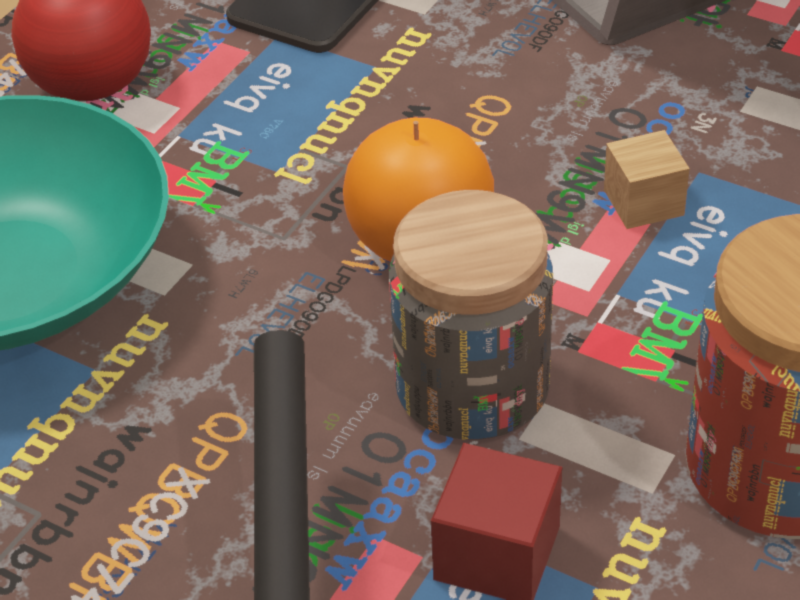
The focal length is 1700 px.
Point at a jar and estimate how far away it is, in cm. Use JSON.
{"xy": [471, 314], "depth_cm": 71.7}
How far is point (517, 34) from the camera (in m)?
0.992
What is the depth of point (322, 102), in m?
0.955
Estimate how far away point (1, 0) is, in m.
2.157
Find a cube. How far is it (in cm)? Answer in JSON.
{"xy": [496, 523], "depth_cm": 69.0}
